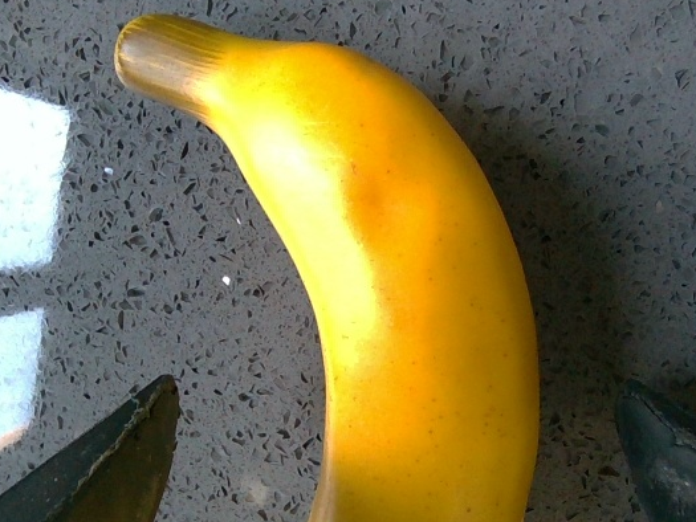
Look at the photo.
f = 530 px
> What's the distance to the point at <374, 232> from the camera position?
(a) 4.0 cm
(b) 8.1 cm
b
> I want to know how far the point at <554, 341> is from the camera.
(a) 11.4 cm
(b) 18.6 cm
a
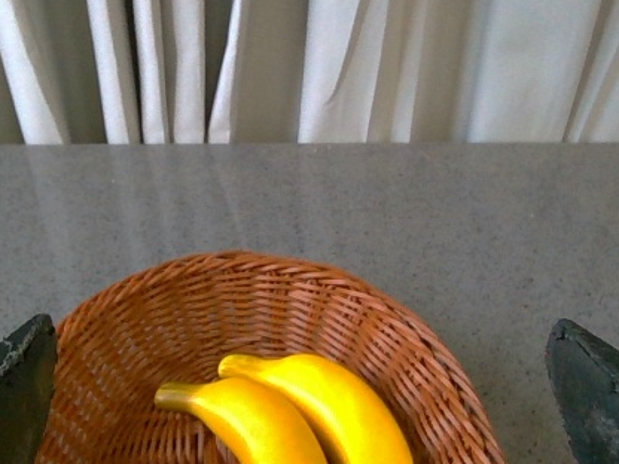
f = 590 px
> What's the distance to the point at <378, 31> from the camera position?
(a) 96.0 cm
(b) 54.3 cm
b
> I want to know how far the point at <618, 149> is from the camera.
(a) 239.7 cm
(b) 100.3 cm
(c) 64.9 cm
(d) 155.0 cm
c
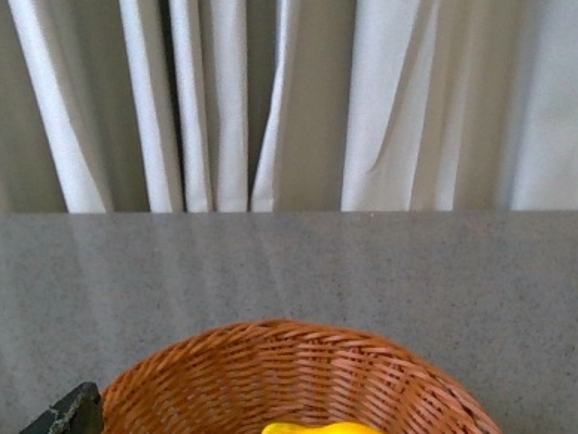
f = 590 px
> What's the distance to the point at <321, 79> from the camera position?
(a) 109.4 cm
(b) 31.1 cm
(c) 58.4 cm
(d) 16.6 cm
c
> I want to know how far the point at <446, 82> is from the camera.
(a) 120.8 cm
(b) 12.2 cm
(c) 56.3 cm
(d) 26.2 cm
c
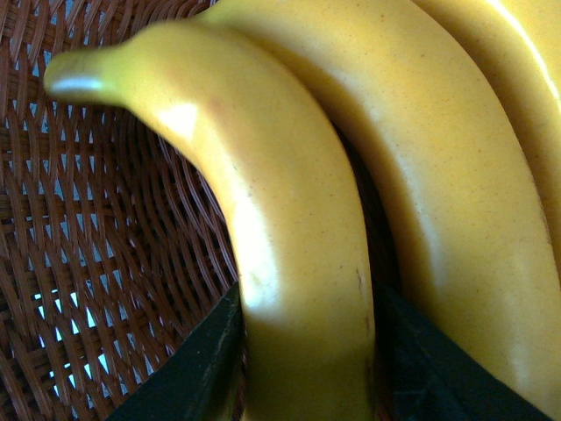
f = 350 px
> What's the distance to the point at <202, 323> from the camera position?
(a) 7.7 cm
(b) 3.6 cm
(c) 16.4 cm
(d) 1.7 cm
a
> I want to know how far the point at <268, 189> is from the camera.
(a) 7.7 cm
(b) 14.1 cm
a
